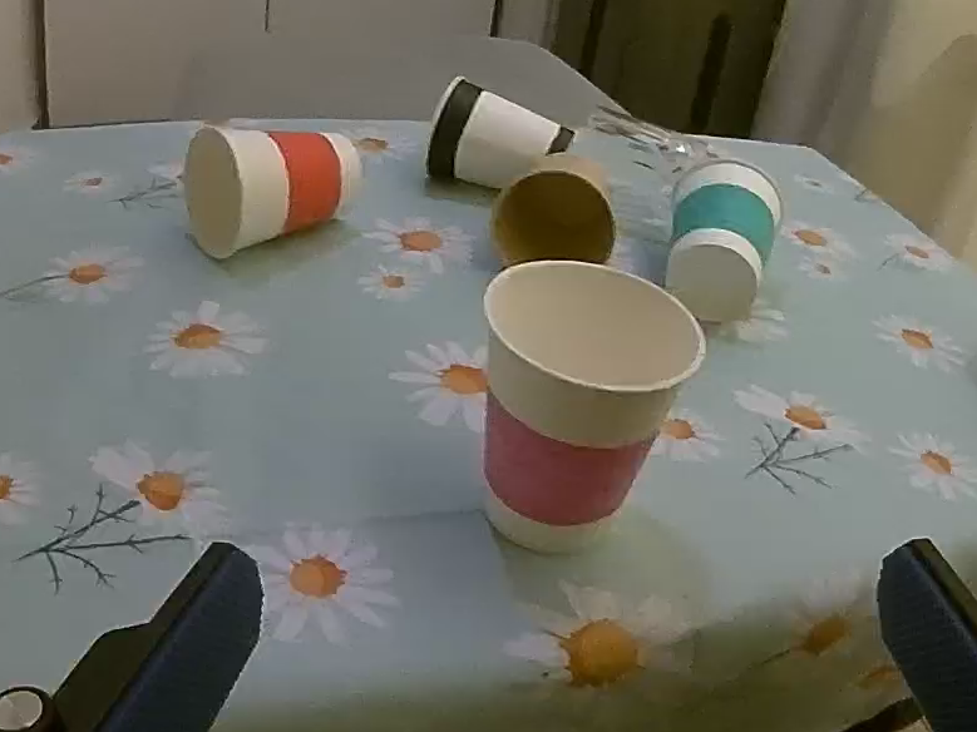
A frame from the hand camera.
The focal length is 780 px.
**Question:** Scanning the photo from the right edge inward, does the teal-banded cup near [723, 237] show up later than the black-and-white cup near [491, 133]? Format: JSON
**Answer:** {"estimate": "no"}

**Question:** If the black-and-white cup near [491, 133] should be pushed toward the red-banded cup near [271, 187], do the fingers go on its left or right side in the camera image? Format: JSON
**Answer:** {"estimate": "right"}

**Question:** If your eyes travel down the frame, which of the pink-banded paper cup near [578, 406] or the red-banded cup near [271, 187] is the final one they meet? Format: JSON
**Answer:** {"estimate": "the pink-banded paper cup"}

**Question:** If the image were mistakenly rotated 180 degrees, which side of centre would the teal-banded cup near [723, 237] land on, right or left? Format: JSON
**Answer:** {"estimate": "left"}

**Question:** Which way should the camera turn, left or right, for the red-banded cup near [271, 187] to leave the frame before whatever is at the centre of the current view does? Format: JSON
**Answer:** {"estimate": "right"}

